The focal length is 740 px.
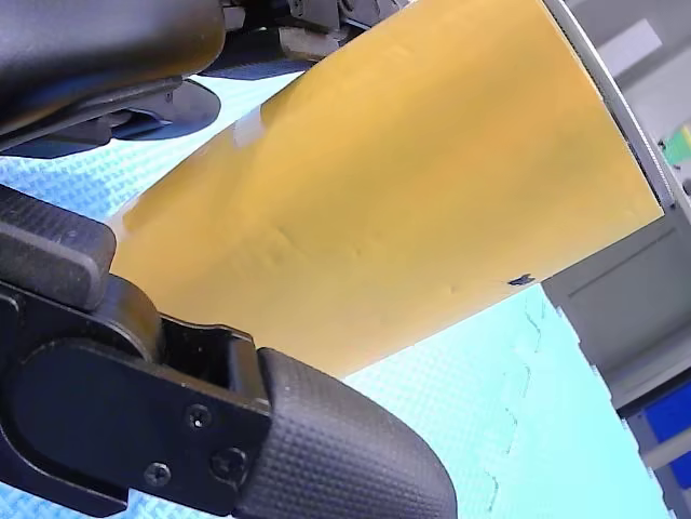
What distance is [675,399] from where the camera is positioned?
2.11m

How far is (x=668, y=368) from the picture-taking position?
211.9 cm

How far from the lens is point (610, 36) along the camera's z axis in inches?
81.76

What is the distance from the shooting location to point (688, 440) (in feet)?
4.78
